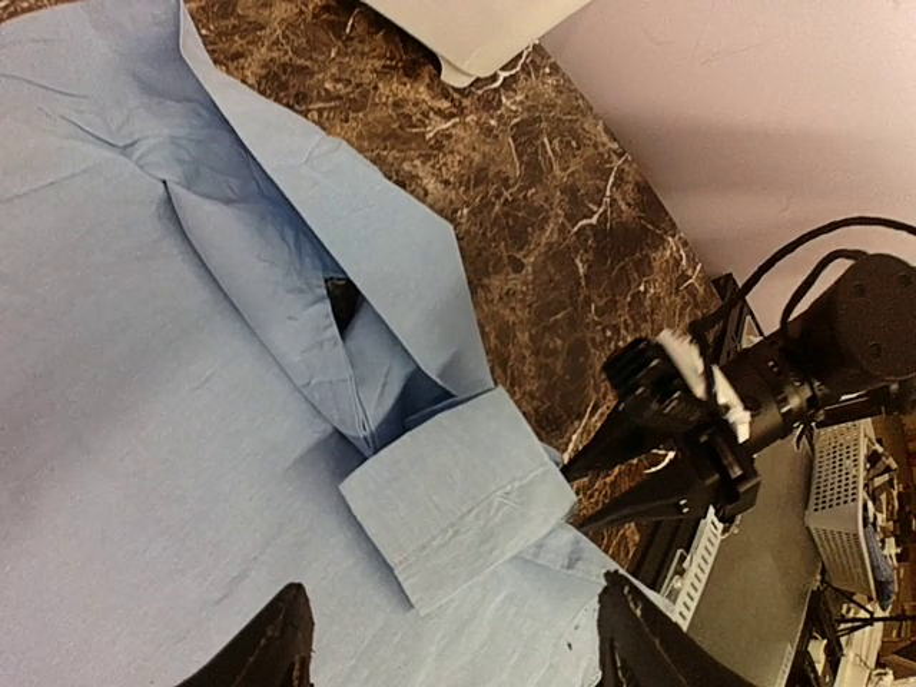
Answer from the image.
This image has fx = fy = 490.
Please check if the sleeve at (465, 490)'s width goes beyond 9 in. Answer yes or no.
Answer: No
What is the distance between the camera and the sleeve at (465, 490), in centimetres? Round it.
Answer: ~24 cm
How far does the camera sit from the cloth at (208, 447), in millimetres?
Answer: ~216 mm
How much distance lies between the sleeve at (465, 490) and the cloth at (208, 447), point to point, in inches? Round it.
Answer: ~5 in
